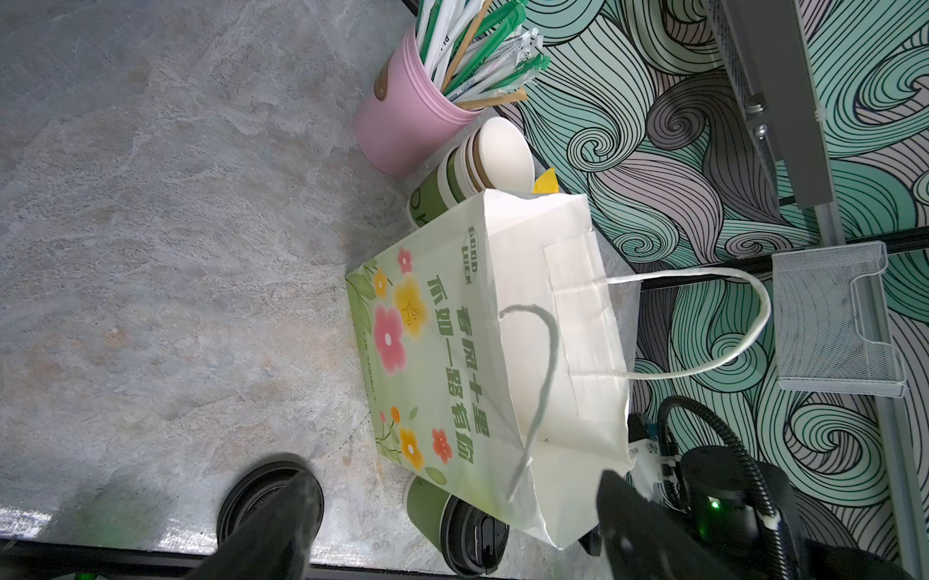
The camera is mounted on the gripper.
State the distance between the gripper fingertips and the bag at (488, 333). 10.9 cm
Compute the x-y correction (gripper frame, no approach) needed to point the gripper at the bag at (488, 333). right: 1.8 cm; down: 2.1 cm
